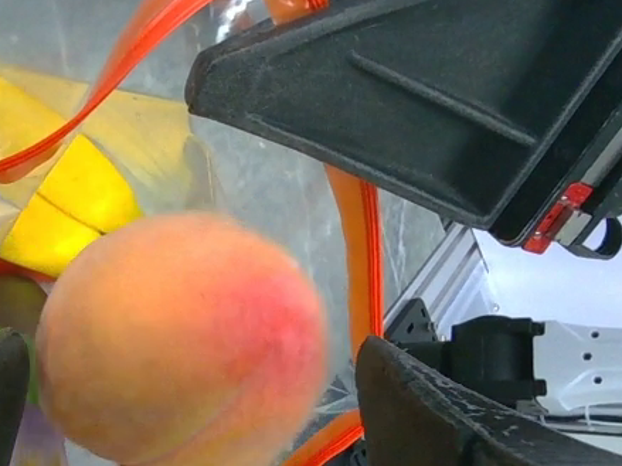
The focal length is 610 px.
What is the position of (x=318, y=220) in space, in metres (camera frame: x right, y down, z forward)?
(0.004, -0.011, 0.571)

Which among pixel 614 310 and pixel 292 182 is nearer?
pixel 292 182

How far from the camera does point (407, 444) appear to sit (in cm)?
11.1

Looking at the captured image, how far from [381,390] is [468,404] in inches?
1.14

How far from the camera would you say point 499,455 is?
0.263 ft

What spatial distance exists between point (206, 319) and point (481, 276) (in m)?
0.741

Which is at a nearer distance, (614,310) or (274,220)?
(274,220)

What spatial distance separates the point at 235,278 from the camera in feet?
0.452

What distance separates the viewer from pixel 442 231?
2.534ft

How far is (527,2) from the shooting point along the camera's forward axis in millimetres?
146

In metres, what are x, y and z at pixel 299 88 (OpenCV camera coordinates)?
(-0.003, -0.032, 0.140)

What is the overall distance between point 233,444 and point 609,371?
16.48 inches

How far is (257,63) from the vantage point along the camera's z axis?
0.440 feet

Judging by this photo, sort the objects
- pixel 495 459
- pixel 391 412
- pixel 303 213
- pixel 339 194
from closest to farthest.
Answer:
pixel 495 459, pixel 391 412, pixel 339 194, pixel 303 213

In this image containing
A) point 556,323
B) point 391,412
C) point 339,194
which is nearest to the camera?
point 391,412

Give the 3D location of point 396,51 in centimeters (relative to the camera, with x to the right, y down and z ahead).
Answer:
(1.8, -4.0, 14.3)

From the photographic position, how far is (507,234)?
0.530ft

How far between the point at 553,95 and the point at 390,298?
0.507 metres

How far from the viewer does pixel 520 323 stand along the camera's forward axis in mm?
518

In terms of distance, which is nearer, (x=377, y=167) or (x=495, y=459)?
(x=495, y=459)

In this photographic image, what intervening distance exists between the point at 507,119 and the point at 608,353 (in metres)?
0.389

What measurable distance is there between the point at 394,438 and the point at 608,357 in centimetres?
42.1

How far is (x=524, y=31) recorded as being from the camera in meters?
0.149
